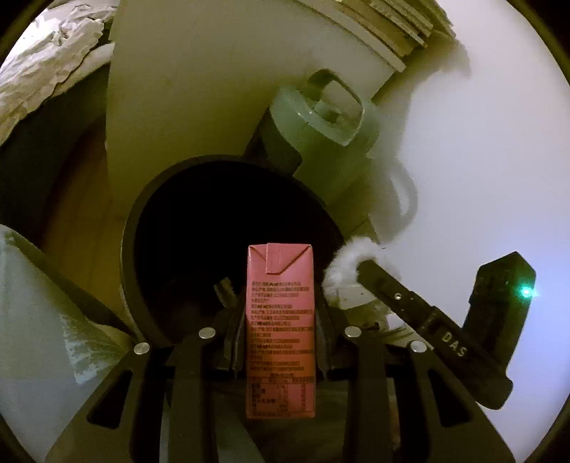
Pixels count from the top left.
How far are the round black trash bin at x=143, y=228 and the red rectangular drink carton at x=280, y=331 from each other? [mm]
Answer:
about 154 millimeters
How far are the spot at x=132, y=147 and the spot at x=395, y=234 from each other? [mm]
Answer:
about 606 millimeters
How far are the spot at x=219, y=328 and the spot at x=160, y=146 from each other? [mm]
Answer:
about 481 millimeters
